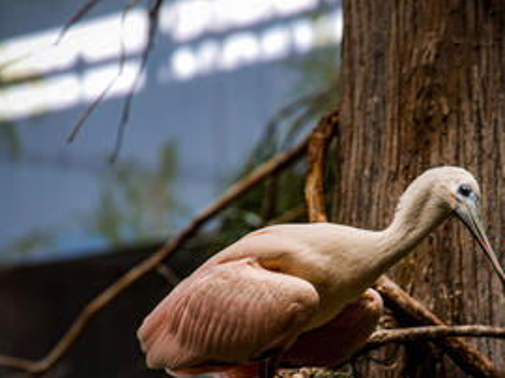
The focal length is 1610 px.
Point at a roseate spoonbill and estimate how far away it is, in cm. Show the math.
Pixel: (296, 298)
Endpoints: (173, 373), (476, 182)
Span in pixels = sqrt((476 - 173)^2 + (373 - 182)^2) = 358 px
True span: about 52.0 cm
Depth = focal length * true span / span in pixels = 1610 * 52.0 / 358 = 233.9 cm
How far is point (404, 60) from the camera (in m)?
2.846
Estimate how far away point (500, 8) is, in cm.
277.6
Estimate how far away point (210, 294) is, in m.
2.355
